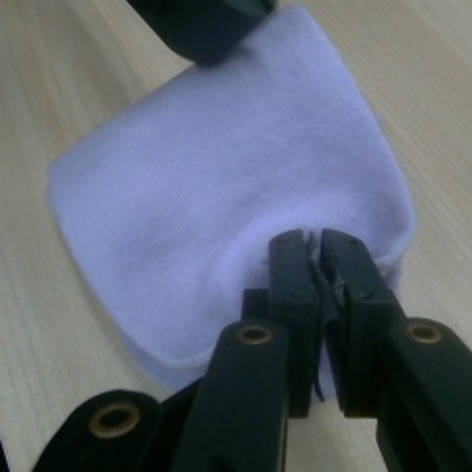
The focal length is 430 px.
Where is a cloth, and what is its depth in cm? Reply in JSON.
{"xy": [246, 156], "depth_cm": 11.1}
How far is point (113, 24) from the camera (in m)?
0.172
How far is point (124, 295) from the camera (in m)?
0.096
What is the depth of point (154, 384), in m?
0.106
